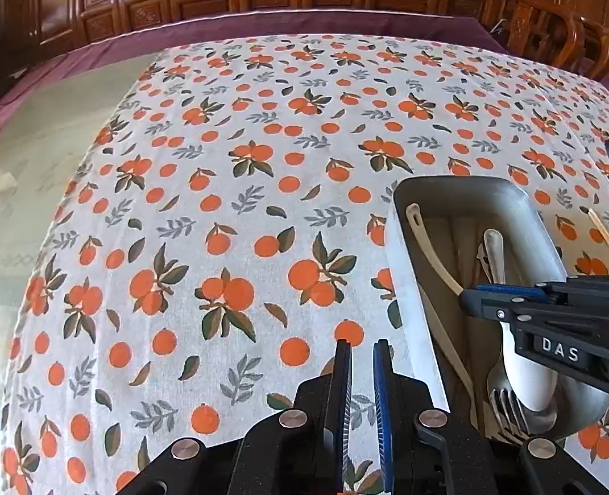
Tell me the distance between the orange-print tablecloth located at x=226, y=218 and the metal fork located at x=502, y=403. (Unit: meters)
approx 0.270 m
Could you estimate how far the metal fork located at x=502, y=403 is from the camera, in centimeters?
The metal fork located at x=502, y=403 sits about 19.0 cm away.
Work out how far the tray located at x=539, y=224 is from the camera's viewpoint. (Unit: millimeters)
About 231 mm.
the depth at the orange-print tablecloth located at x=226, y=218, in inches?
Roughly 12.3 in from the viewpoint.
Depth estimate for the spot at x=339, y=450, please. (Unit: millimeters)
It's roughly 74 mm from the lens.
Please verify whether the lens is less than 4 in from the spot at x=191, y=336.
no
